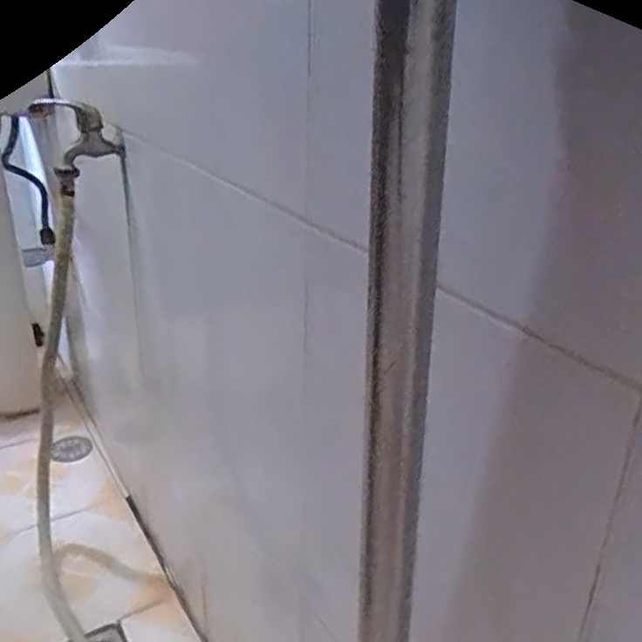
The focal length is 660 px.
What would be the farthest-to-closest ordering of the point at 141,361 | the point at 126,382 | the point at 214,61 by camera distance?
the point at 126,382, the point at 141,361, the point at 214,61

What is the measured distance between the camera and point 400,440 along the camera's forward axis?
12.92 inches

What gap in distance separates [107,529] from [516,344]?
0.91m

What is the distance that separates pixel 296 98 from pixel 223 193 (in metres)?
0.16

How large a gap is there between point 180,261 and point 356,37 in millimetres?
384

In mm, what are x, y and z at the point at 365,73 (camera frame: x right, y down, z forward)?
(21, -119, 317)

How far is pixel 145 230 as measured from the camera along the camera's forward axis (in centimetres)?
73.6

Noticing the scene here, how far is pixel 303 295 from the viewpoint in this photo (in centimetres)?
45.7

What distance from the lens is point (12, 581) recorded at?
37.65 inches

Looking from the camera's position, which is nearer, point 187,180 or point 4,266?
point 187,180

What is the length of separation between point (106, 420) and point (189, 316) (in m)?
0.58

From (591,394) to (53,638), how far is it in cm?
85.5

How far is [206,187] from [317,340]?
0.672 feet

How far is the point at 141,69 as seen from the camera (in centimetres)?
65.9

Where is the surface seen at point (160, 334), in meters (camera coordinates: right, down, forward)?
(-0.188, 0.016, 0.773)

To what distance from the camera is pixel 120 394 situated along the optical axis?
1.03m

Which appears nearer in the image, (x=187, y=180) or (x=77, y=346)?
(x=187, y=180)

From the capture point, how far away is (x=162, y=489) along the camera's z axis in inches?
36.54

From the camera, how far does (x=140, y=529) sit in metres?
1.06

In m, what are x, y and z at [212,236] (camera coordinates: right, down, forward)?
(-0.096, -0.074, 0.583)

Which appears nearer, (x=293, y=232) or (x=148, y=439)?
(x=293, y=232)

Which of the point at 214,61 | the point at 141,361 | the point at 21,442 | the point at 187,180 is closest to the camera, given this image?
the point at 214,61

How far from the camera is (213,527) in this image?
76.7 centimetres
